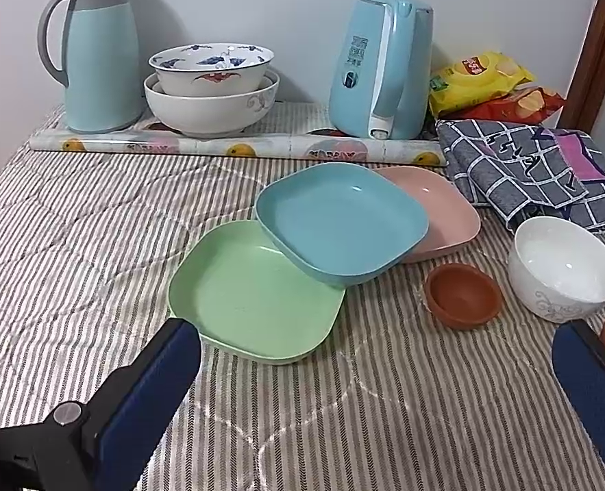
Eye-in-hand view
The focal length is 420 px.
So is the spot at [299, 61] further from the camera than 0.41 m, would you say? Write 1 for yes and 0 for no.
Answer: 1
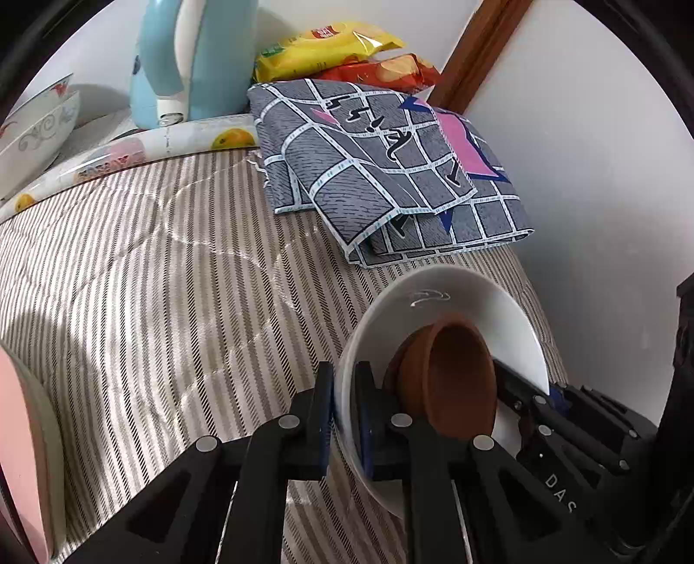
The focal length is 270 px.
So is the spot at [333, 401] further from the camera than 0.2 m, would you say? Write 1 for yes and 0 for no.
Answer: 0
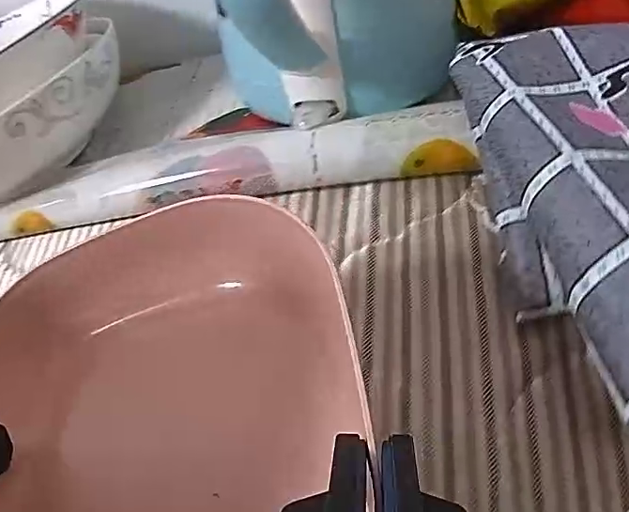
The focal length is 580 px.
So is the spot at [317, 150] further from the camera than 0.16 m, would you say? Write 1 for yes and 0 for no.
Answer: 1
